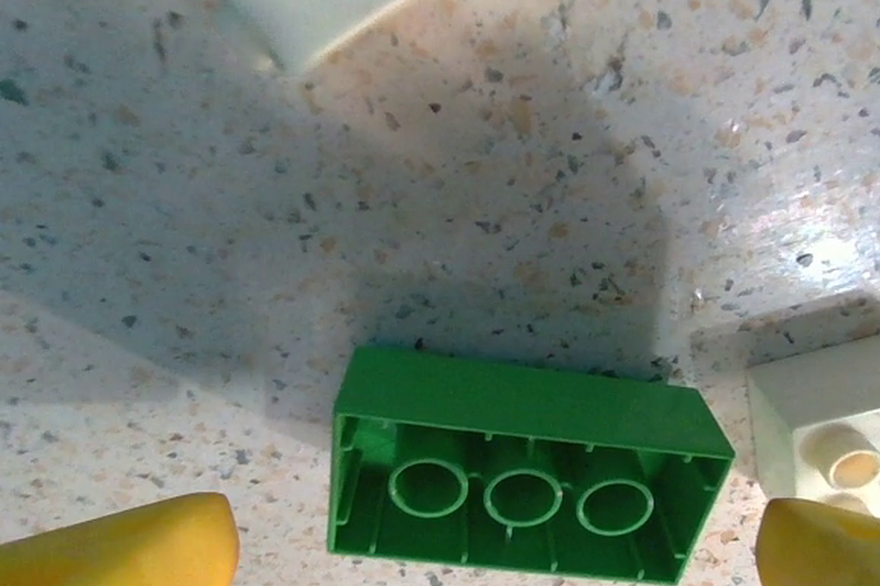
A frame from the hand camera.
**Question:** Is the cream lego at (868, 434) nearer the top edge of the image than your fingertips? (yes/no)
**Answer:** yes

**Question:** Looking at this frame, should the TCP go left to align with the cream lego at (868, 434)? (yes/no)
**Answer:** no

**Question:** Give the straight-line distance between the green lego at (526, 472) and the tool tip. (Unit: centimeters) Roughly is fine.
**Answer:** 1

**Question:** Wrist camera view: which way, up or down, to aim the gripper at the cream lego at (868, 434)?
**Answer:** up

